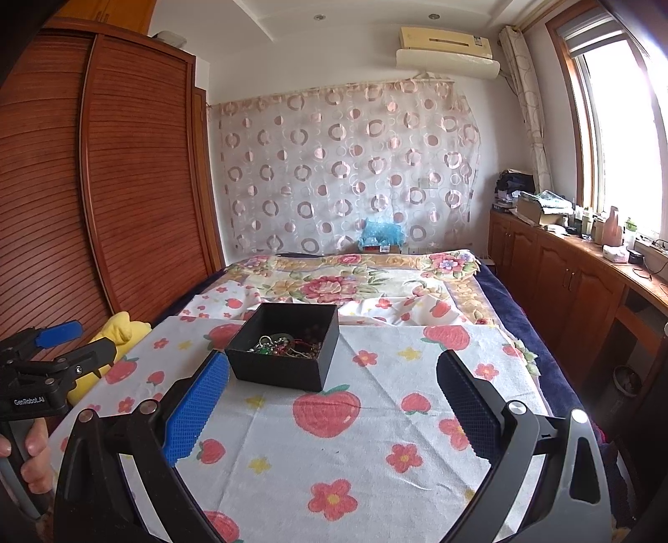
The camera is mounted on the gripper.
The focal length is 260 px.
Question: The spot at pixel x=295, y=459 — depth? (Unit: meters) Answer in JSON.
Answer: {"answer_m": 0.21}

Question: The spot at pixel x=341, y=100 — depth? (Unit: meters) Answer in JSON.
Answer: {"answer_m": 1.72}

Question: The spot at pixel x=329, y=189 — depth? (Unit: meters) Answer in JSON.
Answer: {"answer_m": 2.04}

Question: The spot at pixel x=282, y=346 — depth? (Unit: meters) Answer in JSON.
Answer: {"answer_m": 0.36}

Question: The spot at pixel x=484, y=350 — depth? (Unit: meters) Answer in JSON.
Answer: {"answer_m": 0.33}

